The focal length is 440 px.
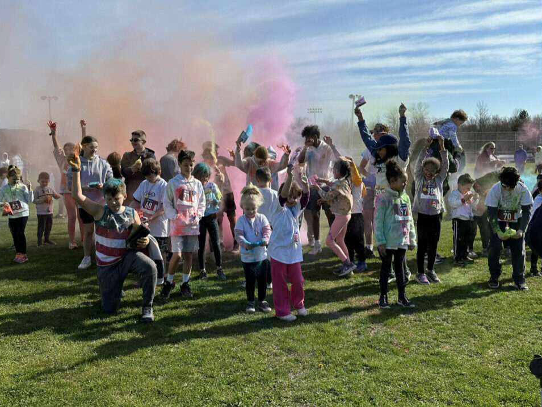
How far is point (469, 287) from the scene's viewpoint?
6051 mm

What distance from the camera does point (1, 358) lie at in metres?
4.04

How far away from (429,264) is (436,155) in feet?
5.39

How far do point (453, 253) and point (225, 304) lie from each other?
170 inches

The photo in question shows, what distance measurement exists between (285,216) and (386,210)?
1267 mm

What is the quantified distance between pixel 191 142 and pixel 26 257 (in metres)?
5.36

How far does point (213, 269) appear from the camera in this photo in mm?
7145

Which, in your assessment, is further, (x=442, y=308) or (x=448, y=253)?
(x=448, y=253)

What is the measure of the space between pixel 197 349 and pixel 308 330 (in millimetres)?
1157

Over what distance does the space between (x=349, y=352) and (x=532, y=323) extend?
2.18m

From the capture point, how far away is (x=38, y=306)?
5.49 m

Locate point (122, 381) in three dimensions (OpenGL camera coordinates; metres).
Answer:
(-1.18, -1.42, -3.54)

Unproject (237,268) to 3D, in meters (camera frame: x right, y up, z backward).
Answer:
(-0.54, -1.04, -7.14)

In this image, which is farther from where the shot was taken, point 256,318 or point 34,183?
point 34,183

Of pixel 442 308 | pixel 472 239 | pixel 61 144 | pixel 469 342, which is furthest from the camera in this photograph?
pixel 61 144

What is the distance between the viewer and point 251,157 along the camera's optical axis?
724 centimetres

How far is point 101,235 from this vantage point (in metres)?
5.10

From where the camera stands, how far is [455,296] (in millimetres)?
5650

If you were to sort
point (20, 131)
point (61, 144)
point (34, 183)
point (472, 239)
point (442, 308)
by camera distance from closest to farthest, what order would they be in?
point (442, 308), point (472, 239), point (61, 144), point (34, 183), point (20, 131)

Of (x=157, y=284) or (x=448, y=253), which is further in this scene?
(x=448, y=253)

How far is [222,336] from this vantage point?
444 cm

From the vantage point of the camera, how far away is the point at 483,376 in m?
3.57

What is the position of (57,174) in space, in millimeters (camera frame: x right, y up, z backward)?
(-8494, 1162, -17663)
